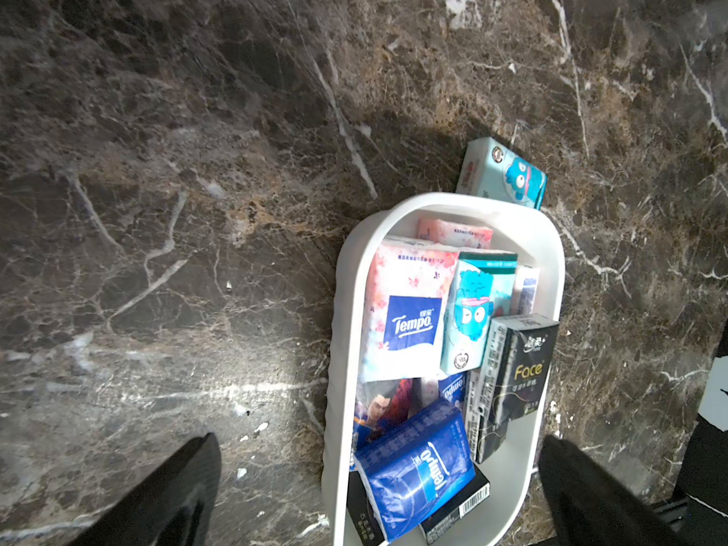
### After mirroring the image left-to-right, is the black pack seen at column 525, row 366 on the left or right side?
Left.

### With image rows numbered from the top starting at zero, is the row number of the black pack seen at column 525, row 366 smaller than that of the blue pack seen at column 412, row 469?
Yes.

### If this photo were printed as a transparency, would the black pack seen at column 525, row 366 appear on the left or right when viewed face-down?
Left.

